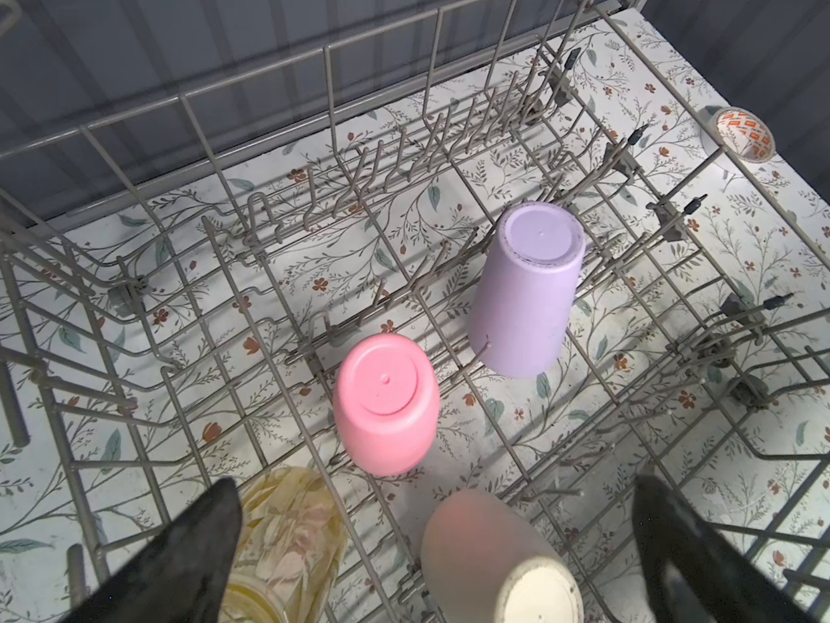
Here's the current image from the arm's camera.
If the gripper swept sideways toward the lilac cup at (524, 299), which of its sides, right or left, would the gripper reach first, as seen from the camera?
1: right 2: left
-> 2
If a wiper moved rightward across the whole photo, which would it pass later, the lilac cup at (524, 299) or the pink cup at (388, 389)?
1: the pink cup 2: the lilac cup
-> 2
